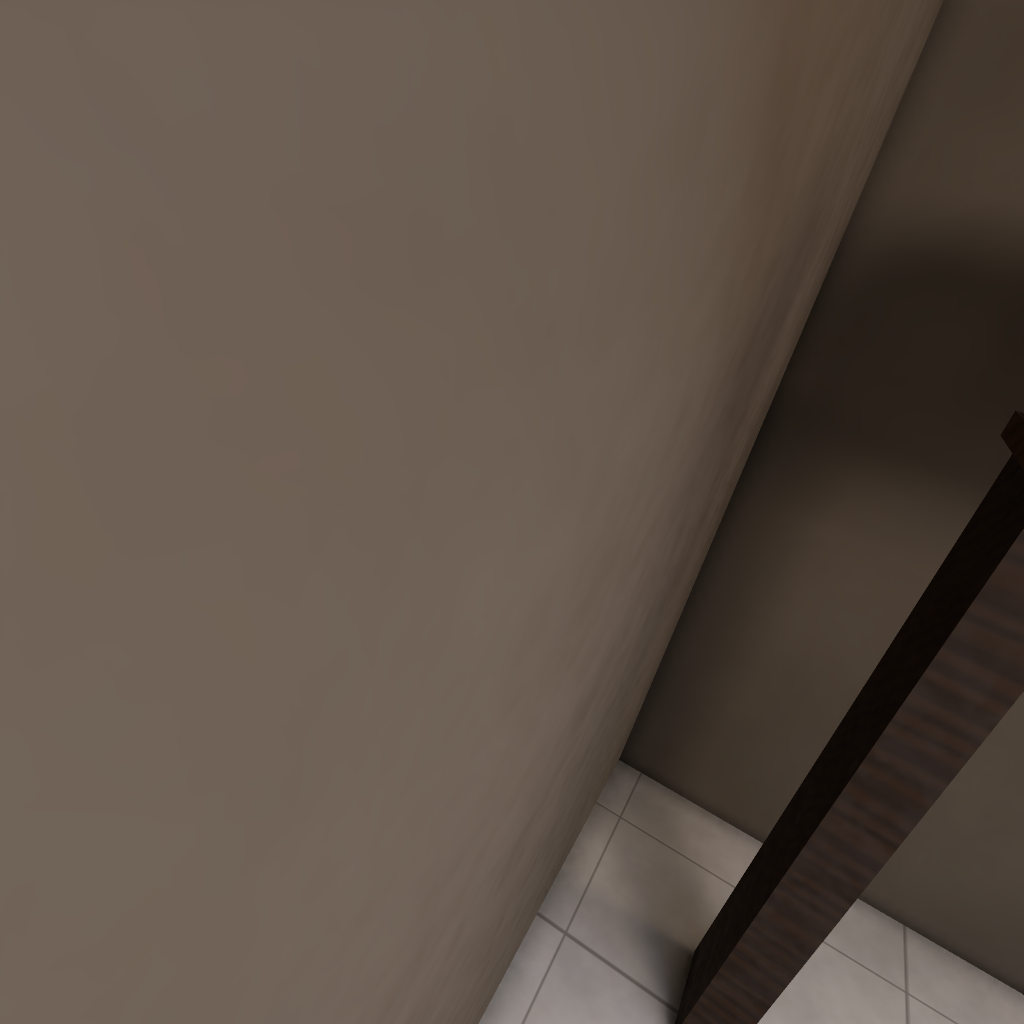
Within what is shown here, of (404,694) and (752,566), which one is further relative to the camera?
(752,566)

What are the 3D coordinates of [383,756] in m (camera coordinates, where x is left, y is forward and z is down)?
(0.039, 0.194, 0.074)

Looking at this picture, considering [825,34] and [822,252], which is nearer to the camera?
[825,34]

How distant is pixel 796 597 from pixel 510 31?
126.5cm

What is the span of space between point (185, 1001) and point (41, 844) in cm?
8.7

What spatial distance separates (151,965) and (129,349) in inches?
5.01

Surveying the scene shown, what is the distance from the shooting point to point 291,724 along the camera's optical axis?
13.9 centimetres

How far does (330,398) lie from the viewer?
10.7 cm

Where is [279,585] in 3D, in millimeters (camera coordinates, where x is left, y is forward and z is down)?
(42, 115, 13)

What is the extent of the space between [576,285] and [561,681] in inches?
11.50

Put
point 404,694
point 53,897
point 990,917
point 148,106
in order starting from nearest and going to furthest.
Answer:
point 148,106 → point 53,897 → point 404,694 → point 990,917

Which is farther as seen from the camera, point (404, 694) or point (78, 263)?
point (404, 694)

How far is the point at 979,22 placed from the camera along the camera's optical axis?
85.4 centimetres

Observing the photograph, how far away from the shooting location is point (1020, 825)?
116.2cm

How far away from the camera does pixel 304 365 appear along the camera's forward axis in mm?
99

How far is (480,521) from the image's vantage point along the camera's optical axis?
186 mm

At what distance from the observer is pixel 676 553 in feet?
2.408

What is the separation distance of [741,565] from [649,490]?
0.927 meters

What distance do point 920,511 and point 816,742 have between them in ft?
1.727

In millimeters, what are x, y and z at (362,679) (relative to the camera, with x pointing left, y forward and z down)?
(38, 160, 42)

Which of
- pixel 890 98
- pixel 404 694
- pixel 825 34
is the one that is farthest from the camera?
pixel 890 98

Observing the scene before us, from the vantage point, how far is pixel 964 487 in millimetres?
1033

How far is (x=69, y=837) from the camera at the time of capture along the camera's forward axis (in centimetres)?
9.6
